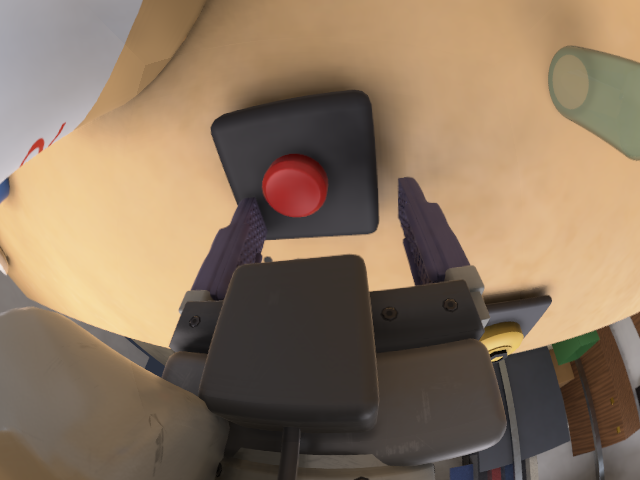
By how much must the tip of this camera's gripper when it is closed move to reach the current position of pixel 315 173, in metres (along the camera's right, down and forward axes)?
(-0.007, -0.013, -0.029)

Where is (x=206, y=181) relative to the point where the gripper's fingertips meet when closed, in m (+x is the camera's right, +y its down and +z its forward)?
(-0.095, -0.025, 0.031)

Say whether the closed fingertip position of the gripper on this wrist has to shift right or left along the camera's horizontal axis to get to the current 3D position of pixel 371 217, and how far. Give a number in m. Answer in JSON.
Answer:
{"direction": "right", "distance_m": 0.027}

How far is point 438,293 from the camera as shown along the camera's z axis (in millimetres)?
68

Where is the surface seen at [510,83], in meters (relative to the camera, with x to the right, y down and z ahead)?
(0.121, -0.099, 0.111)

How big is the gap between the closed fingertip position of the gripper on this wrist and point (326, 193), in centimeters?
2.0

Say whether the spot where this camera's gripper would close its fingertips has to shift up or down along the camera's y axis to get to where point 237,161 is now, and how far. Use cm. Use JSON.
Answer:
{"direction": "up", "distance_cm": 2.4}

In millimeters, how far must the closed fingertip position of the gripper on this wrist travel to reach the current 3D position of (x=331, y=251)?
73

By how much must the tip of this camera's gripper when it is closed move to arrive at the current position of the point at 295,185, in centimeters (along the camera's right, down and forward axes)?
(-1.8, -0.7, -2.6)

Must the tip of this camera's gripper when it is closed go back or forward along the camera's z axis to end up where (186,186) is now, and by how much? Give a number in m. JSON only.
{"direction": "forward", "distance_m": 0.036}

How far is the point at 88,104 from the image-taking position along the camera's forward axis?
0.08 meters

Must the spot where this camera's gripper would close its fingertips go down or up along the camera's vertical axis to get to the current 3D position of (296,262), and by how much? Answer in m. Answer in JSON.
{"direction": "down", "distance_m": 0.026}

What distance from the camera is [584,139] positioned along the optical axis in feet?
0.38

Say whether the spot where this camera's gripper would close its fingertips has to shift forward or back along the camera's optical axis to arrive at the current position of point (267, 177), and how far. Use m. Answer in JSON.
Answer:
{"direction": "back", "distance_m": 0.026}

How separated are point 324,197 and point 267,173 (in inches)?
1.30

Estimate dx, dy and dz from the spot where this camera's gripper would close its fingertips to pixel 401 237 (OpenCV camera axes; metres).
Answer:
(0.062, 0.019, 0.048)

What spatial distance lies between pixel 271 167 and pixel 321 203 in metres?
0.03

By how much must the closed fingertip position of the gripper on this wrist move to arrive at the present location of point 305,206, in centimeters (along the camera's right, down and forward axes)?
(-1.3, 0.3, -1.8)

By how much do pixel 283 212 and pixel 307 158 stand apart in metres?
0.03

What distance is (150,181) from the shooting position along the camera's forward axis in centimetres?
19.2
